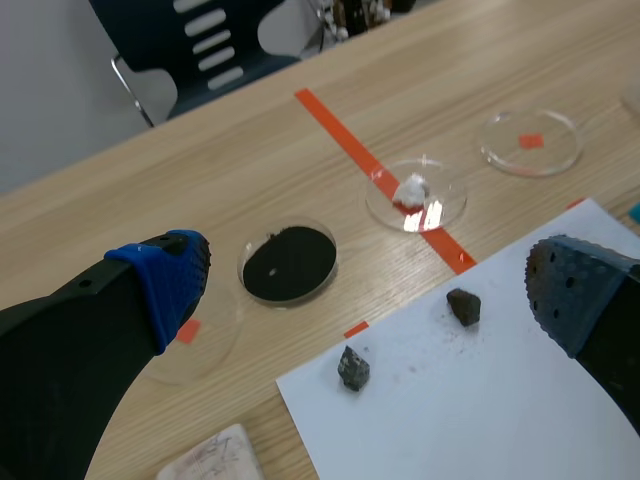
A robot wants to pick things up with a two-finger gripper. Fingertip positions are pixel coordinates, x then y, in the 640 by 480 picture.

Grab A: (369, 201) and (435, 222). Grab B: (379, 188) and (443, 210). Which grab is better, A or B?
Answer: B

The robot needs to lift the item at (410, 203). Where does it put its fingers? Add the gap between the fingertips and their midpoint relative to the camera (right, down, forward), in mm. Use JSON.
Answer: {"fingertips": [[391, 185], [437, 203]], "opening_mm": 48, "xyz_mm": [84, -49, 366]}

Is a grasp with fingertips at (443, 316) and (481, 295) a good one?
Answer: Yes

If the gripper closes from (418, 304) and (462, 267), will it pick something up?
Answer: No

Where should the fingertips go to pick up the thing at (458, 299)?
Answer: [[442, 321], [485, 294]]

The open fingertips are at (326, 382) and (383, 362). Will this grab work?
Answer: Yes

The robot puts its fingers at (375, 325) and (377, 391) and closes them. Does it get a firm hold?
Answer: No

